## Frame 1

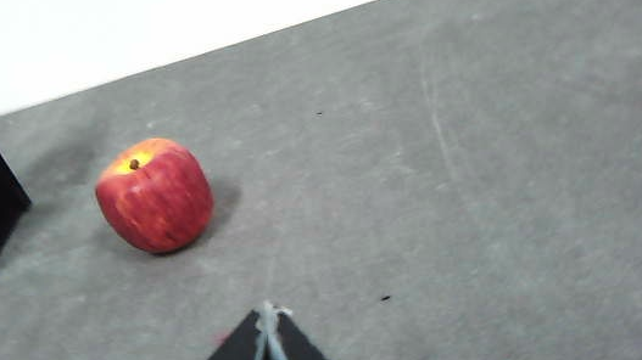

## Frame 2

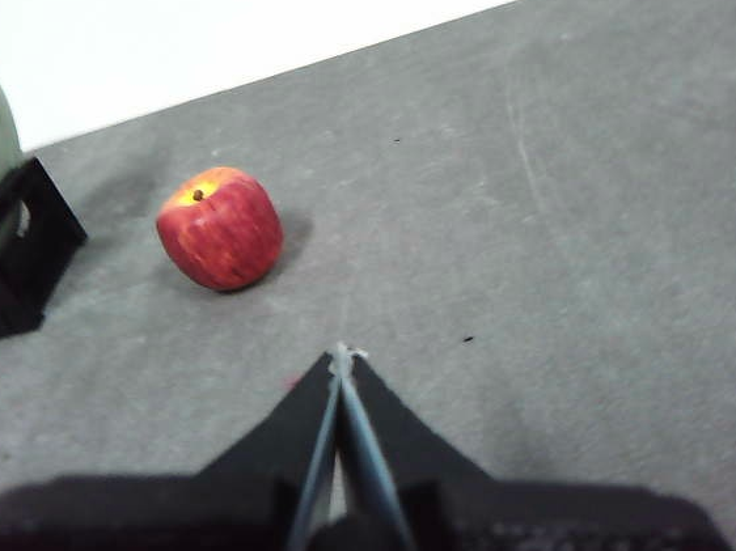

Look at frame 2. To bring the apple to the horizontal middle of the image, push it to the right.
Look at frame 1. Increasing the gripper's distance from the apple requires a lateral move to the right.
